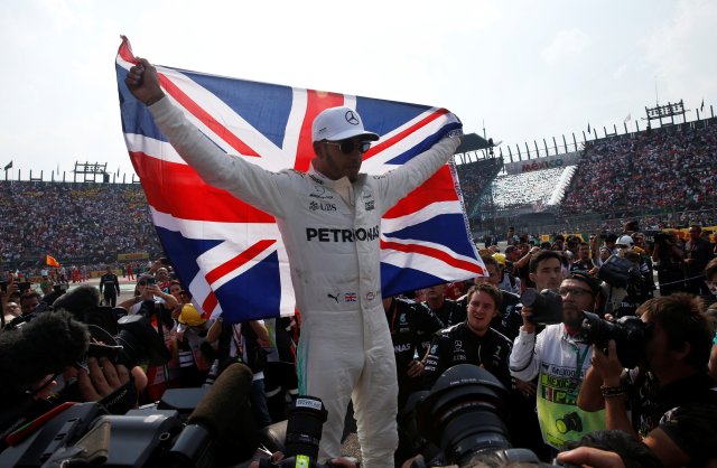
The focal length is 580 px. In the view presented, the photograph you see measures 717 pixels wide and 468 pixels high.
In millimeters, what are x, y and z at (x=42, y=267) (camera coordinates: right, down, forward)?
(-20283, 2118, 36906)

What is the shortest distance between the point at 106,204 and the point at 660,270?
47.2m

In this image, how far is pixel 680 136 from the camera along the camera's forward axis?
129 feet

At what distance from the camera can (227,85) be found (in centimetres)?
344

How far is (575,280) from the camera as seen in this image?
3150 millimetres

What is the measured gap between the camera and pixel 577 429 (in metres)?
2.75

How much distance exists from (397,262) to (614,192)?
39.0 meters

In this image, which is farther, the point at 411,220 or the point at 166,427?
the point at 411,220

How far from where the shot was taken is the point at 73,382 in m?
2.01

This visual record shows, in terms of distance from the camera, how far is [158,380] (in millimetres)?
4945

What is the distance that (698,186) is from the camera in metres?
34.4

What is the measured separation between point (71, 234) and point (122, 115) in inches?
1791

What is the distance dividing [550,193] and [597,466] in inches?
1777

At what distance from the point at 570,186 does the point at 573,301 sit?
42712 millimetres

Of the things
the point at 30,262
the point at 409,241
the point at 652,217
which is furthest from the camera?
the point at 30,262

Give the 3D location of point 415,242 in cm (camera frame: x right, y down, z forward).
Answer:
(37, 5, 372)

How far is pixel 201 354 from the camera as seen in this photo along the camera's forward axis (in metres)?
4.97

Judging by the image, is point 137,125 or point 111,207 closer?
point 137,125

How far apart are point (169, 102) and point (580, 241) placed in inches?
412

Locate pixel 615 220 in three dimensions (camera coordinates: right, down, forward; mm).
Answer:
(11399, -621, 25531)

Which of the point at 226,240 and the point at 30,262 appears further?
the point at 30,262

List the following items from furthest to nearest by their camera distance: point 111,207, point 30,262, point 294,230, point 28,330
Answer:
1. point 111,207
2. point 30,262
3. point 294,230
4. point 28,330

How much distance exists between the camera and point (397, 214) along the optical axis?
149 inches
